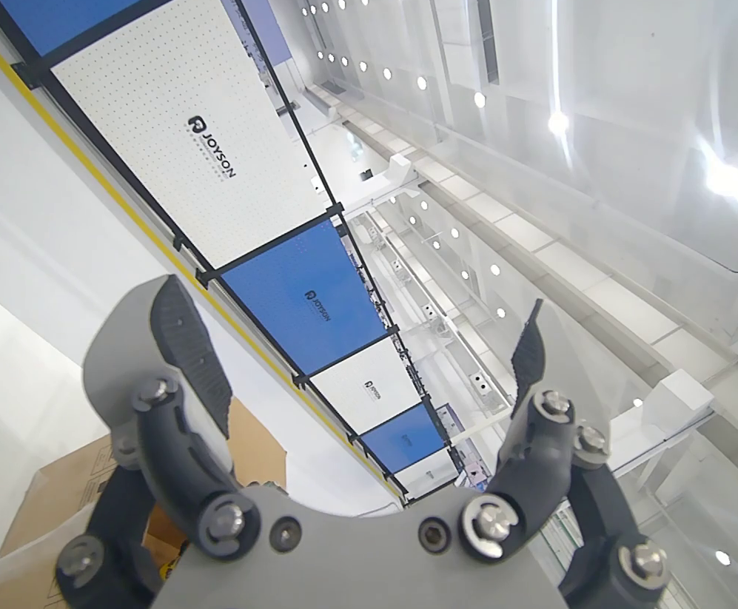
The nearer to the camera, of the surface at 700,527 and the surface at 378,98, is the surface at 700,527.
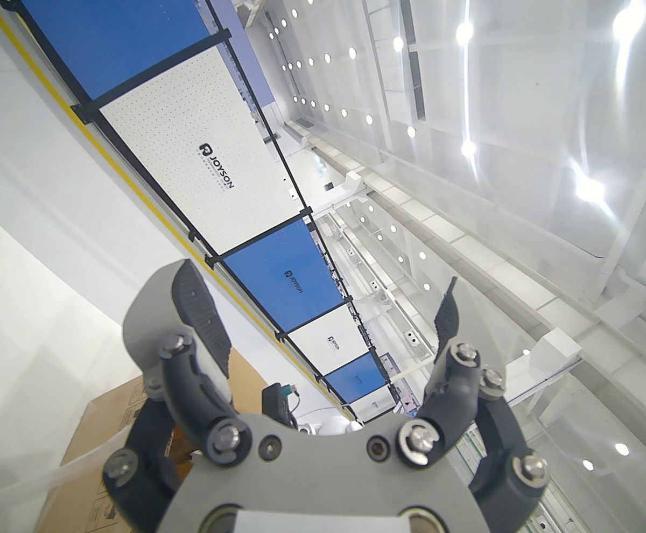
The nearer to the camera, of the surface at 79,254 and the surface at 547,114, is the surface at 79,254.
